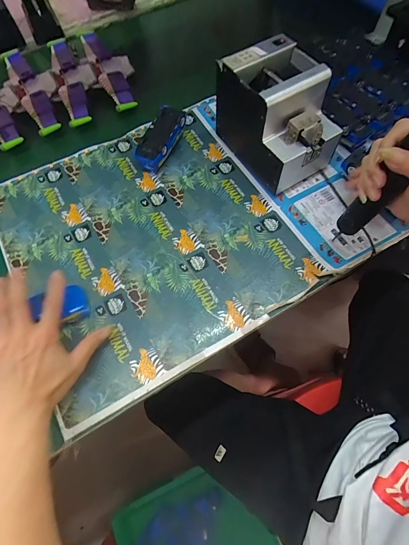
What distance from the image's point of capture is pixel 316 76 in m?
0.428

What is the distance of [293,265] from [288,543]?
1.435 feet

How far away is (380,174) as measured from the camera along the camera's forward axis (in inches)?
13.19

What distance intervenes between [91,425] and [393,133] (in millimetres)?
487

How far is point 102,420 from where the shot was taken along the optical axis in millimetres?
393

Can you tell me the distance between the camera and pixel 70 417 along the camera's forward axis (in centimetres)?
39.1

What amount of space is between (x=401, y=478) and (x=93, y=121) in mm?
763

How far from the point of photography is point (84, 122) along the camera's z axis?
599 millimetres

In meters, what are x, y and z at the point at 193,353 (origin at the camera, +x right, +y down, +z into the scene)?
(-0.015, 0.113, 0.422)

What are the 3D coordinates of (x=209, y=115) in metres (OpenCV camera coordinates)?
(0.011, -0.323, 0.628)

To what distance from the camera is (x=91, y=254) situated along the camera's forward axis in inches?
19.47

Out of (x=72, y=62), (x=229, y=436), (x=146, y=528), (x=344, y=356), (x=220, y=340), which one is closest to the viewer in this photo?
(x=220, y=340)

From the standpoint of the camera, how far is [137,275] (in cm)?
47.7

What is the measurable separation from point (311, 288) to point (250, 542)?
82.0 cm

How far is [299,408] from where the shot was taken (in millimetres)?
610

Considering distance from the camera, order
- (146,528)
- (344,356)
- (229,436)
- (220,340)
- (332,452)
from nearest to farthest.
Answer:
(220,340) → (332,452) → (229,436) → (146,528) → (344,356)

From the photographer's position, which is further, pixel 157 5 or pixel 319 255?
pixel 157 5

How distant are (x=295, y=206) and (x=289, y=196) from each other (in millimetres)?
24

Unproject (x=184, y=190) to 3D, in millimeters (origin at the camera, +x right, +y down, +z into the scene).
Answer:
(-36, -147, 546)

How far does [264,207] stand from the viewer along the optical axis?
1.714 feet

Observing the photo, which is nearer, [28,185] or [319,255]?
[319,255]

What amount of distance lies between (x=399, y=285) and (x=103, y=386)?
0.732m
